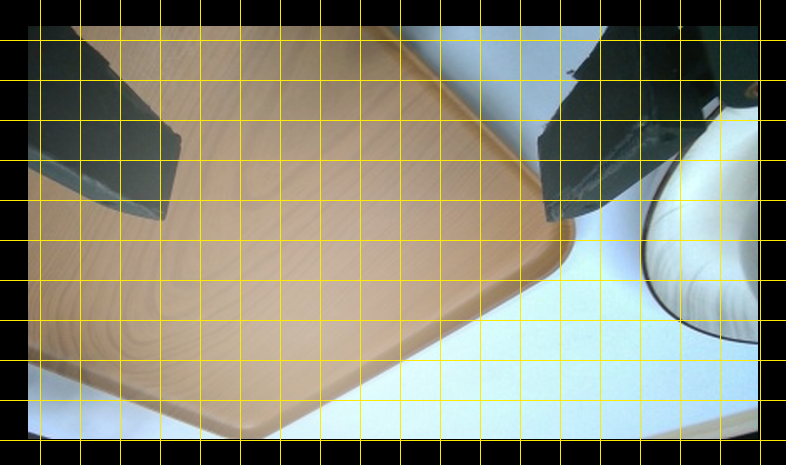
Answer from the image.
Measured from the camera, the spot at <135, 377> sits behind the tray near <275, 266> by 0.101 m.
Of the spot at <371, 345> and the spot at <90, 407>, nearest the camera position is the spot at <371, 345>.
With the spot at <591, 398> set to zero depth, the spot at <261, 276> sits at -0.069 m.
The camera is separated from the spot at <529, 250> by 0.205 m.
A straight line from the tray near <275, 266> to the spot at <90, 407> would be 0.318 m long.
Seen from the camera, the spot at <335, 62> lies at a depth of 0.150 m.
